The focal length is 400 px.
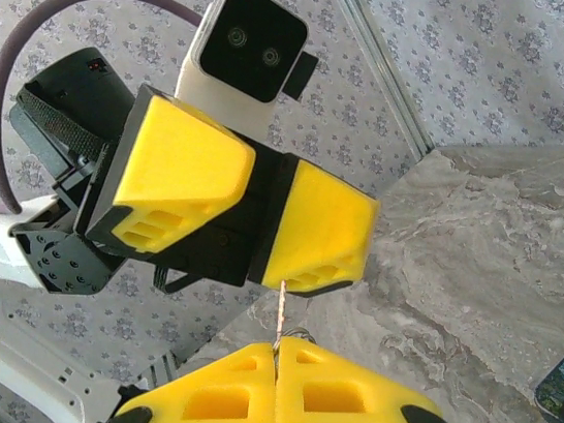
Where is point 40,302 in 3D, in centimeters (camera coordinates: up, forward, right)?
(-16.2, 70.1, -42.9)

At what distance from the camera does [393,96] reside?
0.92 metres

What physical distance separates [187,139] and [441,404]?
0.42 meters

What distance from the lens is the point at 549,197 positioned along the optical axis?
1.901 ft

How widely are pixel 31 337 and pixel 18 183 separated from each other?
0.34 meters

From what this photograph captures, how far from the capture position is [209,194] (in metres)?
0.10

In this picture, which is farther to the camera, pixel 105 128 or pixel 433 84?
pixel 433 84

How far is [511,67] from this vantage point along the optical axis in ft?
2.21

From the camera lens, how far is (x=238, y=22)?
17.4cm

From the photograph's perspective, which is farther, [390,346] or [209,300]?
[209,300]

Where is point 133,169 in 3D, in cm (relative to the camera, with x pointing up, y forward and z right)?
(1.2, 11.1, -4.1)

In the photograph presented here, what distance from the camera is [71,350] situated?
2.401 ft

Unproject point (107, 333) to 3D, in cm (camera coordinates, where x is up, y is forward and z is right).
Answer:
(-23.1, 75.3, -33.0)

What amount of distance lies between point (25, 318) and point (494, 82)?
0.93 metres

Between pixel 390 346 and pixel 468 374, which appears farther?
pixel 390 346

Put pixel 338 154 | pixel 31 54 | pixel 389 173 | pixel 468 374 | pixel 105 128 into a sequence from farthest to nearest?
pixel 389 173
pixel 338 154
pixel 31 54
pixel 468 374
pixel 105 128

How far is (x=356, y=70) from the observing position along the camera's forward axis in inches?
34.94

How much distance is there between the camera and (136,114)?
0.13 m

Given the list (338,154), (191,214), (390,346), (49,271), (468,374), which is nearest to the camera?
(191,214)

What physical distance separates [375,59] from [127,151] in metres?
0.87

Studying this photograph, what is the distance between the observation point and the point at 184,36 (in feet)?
2.42

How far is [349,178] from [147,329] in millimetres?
535

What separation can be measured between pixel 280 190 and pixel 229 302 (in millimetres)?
693
